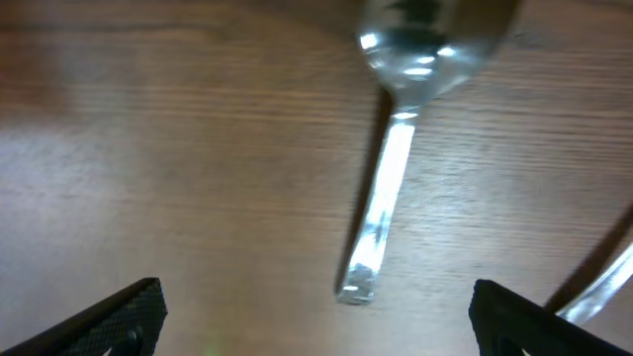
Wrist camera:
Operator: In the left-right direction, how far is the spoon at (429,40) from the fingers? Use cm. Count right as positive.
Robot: 3.5
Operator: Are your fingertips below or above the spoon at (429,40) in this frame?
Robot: Below
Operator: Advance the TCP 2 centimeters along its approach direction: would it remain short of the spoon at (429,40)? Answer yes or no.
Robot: Yes
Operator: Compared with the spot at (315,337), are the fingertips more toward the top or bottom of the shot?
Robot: Top
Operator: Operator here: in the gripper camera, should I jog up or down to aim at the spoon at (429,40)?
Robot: up
